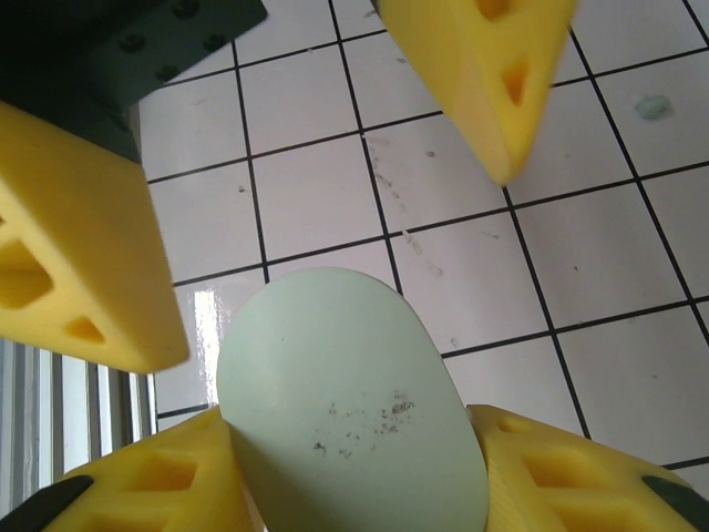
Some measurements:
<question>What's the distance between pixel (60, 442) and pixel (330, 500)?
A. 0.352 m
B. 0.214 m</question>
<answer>A. 0.352 m</answer>
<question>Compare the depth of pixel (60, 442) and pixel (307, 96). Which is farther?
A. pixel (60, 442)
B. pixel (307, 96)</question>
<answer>B. pixel (307, 96)</answer>
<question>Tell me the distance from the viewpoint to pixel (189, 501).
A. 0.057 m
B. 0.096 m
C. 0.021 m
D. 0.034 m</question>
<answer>A. 0.057 m</answer>
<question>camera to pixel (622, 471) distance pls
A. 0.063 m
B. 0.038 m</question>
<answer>A. 0.063 m</answer>
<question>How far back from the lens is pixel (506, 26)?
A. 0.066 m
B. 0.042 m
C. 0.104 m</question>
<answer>A. 0.066 m</answer>
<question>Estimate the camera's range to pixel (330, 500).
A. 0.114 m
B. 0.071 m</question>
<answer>B. 0.071 m</answer>
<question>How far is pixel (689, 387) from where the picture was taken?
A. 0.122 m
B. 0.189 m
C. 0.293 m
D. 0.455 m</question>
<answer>C. 0.293 m</answer>
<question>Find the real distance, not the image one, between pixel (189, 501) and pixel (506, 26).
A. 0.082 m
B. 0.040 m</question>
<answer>A. 0.082 m</answer>
